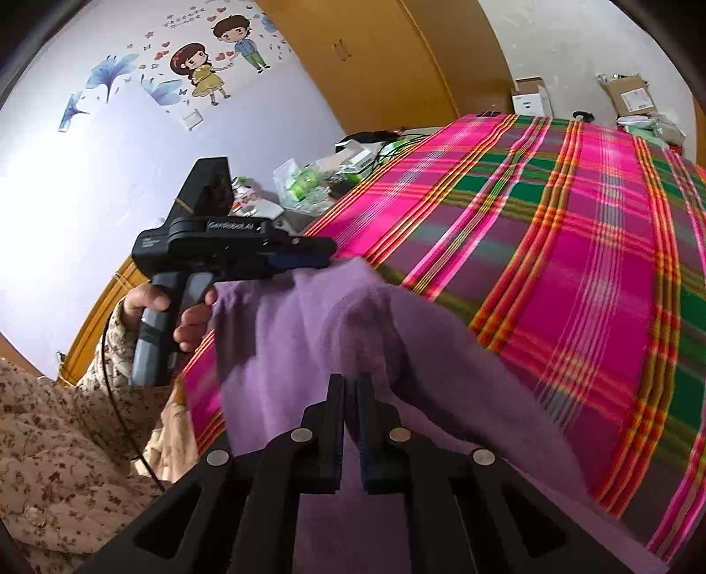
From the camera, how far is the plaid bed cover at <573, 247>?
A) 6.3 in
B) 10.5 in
A
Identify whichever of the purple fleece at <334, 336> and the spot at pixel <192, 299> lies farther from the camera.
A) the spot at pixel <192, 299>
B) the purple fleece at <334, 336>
A
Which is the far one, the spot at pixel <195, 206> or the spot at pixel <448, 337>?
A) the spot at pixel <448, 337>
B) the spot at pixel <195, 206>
B
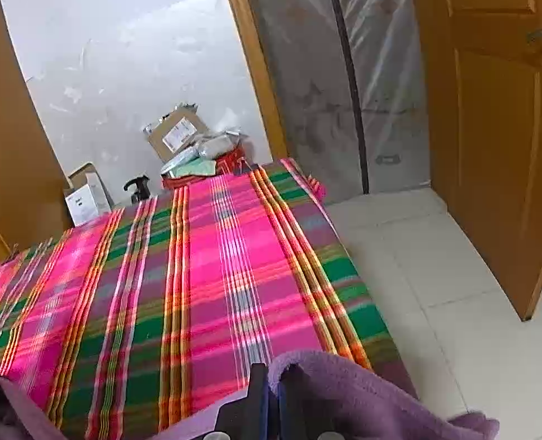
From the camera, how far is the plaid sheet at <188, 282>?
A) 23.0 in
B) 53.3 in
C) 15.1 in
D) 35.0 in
C
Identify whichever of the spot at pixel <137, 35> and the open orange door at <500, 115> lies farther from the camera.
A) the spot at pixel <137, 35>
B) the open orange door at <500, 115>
A
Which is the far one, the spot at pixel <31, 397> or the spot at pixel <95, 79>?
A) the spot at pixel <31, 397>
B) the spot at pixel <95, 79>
B
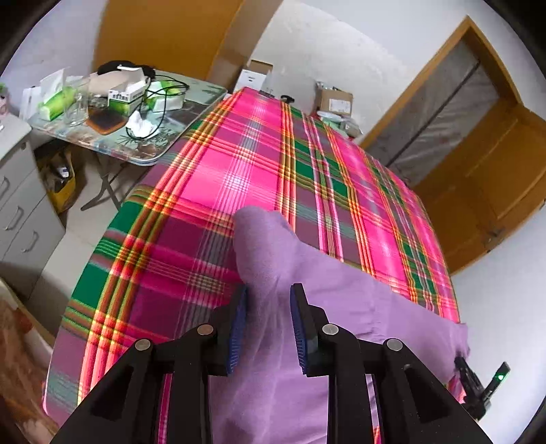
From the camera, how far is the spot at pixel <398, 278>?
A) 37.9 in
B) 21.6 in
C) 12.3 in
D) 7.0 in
C
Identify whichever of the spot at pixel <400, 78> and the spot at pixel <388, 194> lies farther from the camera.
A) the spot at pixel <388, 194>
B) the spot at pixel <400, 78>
B
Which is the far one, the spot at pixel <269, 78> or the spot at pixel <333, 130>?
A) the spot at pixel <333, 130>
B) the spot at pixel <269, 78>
B
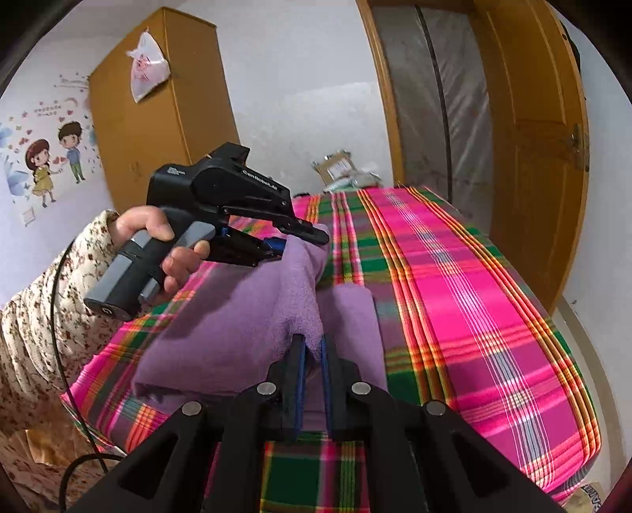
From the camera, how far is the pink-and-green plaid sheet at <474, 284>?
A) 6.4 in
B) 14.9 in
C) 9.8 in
C
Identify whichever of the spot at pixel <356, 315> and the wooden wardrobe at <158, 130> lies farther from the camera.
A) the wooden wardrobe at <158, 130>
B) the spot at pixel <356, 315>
A
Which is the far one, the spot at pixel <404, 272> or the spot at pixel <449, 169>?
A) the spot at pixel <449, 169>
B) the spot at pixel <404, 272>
A
